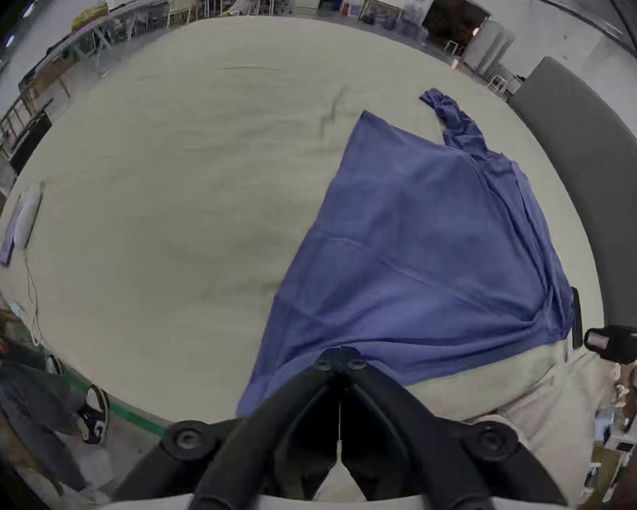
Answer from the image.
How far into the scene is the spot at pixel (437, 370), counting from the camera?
Around 18.0 cm.
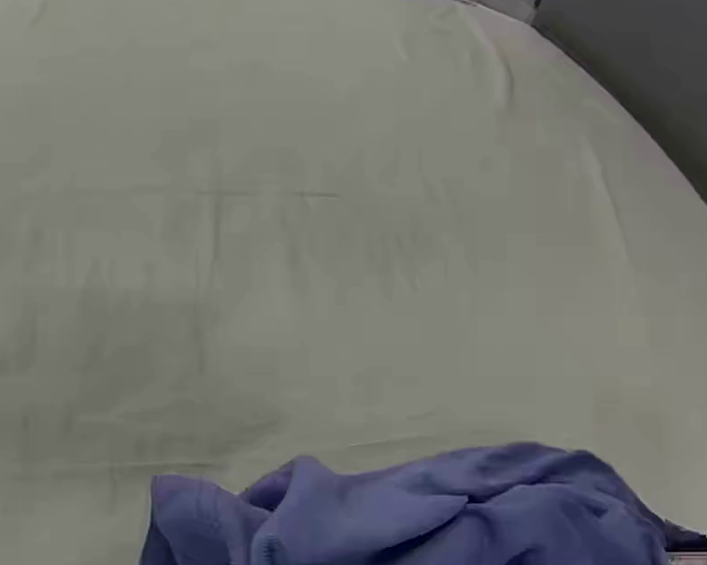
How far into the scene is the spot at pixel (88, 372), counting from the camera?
Around 26.0 cm.
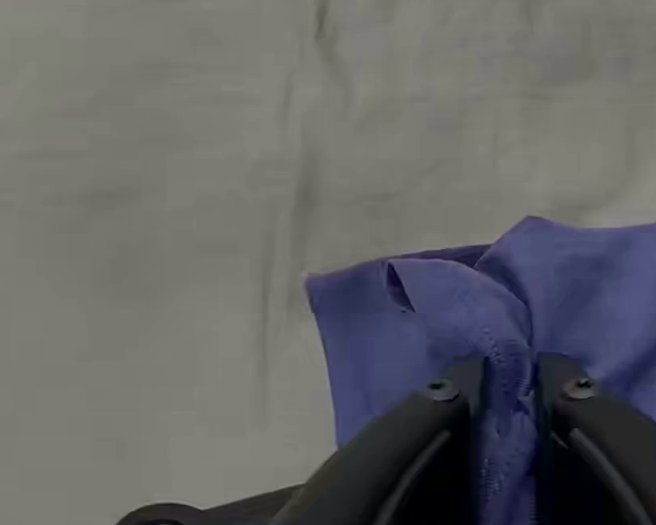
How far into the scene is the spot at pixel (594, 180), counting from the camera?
Around 22.7 cm.
